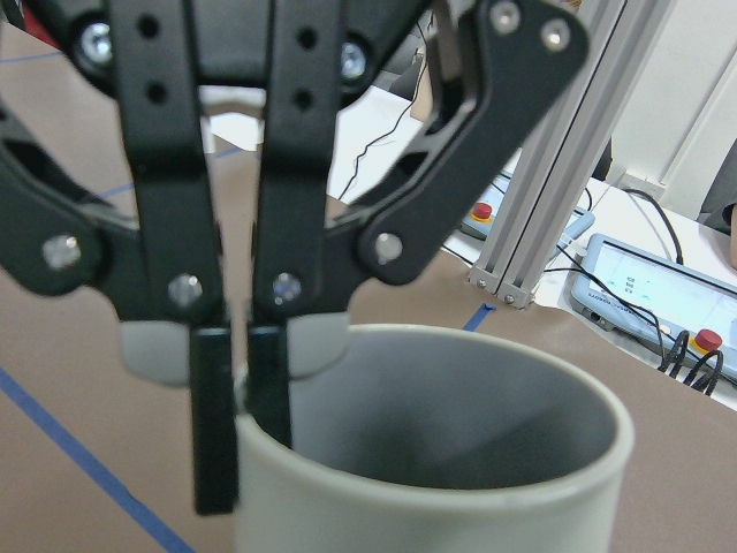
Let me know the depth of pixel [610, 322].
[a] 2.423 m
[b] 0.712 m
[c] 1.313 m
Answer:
b
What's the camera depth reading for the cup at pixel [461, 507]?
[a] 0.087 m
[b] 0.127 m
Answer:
a
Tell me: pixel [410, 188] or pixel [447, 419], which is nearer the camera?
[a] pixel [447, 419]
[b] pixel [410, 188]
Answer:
b
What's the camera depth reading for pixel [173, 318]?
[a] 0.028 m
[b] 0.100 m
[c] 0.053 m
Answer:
b
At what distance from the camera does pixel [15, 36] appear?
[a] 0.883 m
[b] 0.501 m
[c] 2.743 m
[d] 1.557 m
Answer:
a
